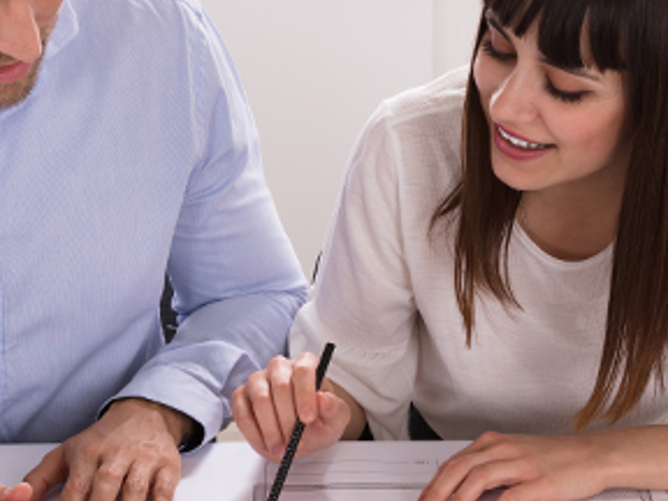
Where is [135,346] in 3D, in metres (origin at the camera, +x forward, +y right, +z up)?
(1.81, -0.22, -0.11)

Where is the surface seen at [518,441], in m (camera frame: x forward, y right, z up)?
(1.49, 0.17, -0.18)

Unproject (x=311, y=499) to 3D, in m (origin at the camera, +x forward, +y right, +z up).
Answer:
(1.47, -0.02, -0.23)

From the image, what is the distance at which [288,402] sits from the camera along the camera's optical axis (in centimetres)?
153

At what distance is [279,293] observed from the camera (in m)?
1.88

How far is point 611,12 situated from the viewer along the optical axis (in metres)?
1.50

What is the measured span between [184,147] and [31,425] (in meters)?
0.35

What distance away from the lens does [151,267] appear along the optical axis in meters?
1.78

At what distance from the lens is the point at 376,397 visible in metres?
1.77

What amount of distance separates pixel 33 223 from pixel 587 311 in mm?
593

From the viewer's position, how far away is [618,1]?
4.90ft

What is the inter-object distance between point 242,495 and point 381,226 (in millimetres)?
373

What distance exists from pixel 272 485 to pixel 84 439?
181mm

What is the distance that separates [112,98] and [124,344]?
10.8 inches

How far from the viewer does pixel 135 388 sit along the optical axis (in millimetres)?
1617

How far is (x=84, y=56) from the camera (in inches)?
68.1

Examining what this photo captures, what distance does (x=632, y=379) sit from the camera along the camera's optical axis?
5.35ft

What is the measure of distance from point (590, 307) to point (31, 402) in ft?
2.01
